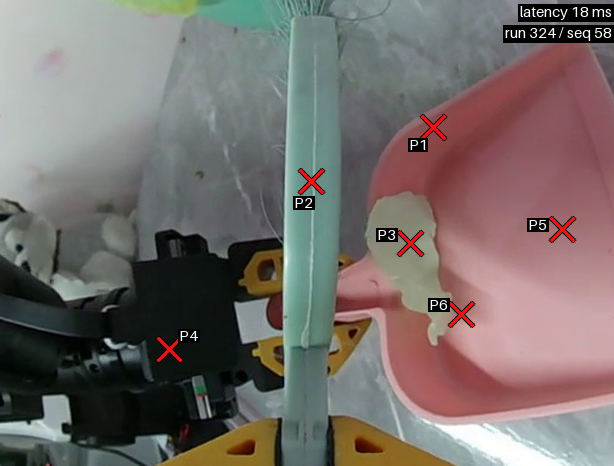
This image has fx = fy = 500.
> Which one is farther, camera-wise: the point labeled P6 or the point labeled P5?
point labeled P6
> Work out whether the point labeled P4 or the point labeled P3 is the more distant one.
point labeled P3
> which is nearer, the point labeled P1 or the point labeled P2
point labeled P2
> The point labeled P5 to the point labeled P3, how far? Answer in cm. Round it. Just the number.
8
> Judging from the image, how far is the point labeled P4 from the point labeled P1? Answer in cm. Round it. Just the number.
15
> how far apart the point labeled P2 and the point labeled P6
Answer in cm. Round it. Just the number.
18
